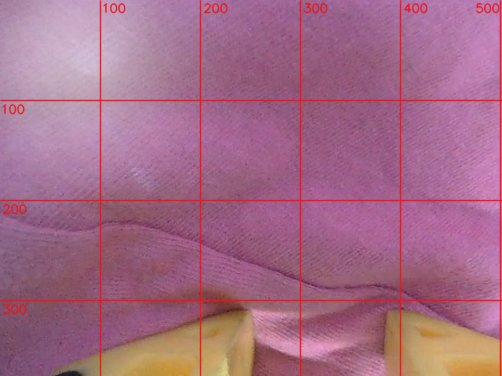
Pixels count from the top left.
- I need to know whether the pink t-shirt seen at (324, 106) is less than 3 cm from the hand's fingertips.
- No.
